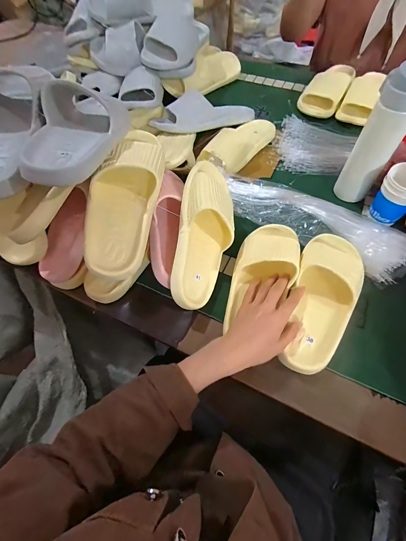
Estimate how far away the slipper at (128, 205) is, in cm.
38.0
